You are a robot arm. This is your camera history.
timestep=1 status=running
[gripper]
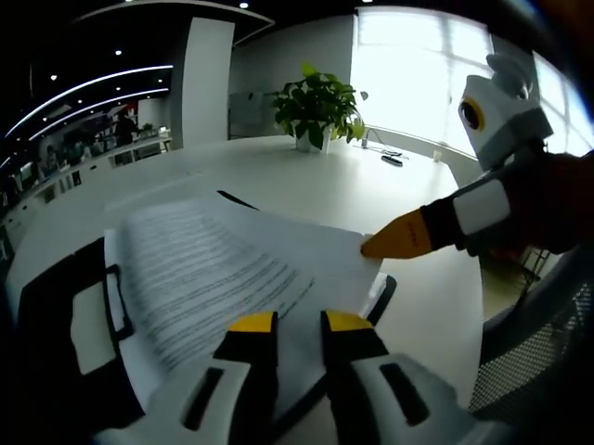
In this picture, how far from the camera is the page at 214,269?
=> Roughly 158 mm.
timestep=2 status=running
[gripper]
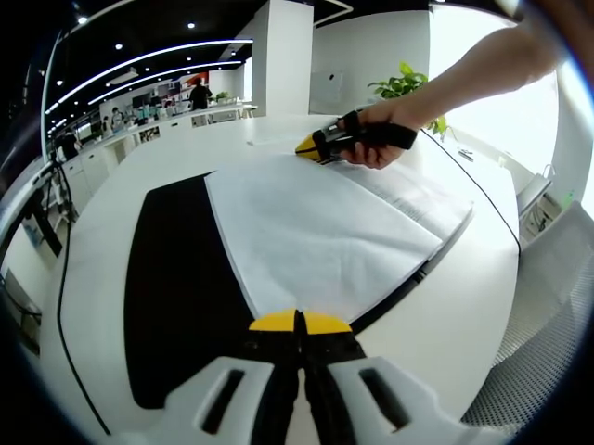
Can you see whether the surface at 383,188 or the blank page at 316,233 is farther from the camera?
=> The surface at 383,188, it's more distant.
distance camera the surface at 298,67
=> Maybe 2215 mm.
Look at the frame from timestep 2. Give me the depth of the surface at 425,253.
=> It's roughly 158 mm from the lens.
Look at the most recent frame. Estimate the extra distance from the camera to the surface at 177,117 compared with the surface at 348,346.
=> 1759 mm more distance.
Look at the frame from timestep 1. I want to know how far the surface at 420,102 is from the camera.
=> Around 1501 mm.
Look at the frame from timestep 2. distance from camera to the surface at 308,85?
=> About 2485 mm from the camera.
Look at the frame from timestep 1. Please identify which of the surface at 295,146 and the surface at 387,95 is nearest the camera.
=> It's the surface at 295,146.
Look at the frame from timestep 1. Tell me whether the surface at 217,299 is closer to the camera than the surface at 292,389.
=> no
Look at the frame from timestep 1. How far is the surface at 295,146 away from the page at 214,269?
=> 780 mm or so.
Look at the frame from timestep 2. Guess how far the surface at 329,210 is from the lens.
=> That's 212 mm.
